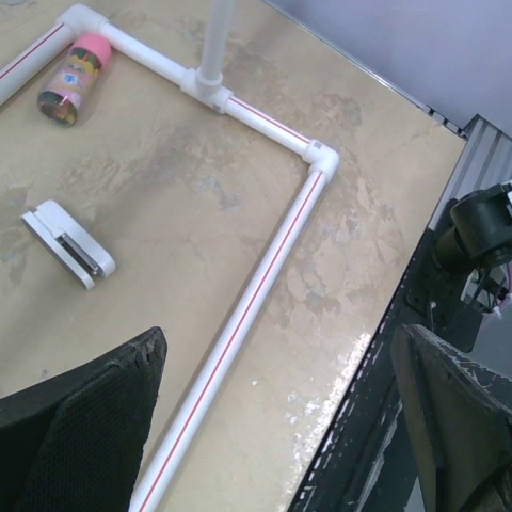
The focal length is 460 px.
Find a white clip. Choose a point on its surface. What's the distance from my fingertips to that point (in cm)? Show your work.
Where the fingertips would meet: pixel (287, 338), depth ≈ 14.8 cm
White clip: pixel (67, 240), depth ≈ 48.2 cm
Forward = object depth − fingertip depth = 48.2 − 14.8 = 33.4 cm
Right of the fingertips ≈ -25.1 cm
Down from the fingertips ≈ -4.6 cm
Straight-line distance = √(forward² + right² + down²) = √(33.4² + (-25.1)² + (-4.6)²) = 42.0 cm
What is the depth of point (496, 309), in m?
0.634
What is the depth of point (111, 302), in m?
0.493
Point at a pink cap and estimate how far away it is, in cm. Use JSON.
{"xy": [90, 42], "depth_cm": 56.8}
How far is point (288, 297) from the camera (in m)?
0.558
